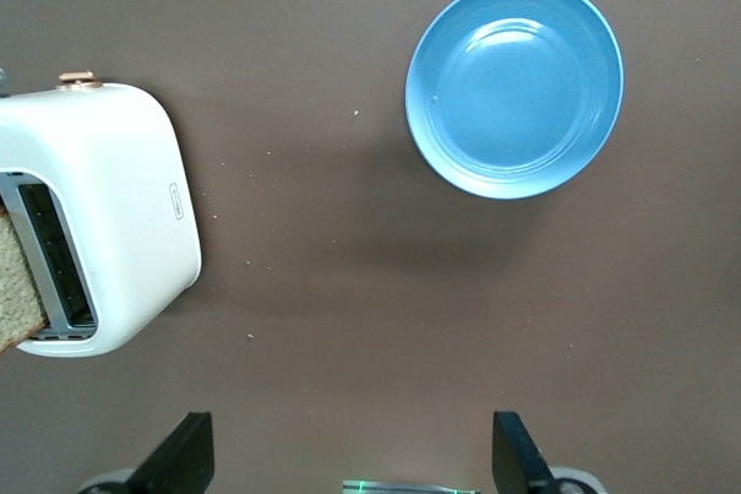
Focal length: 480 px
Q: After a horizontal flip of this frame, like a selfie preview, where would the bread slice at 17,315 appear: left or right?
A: Right
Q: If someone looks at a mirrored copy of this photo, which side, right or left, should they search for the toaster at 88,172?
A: Right
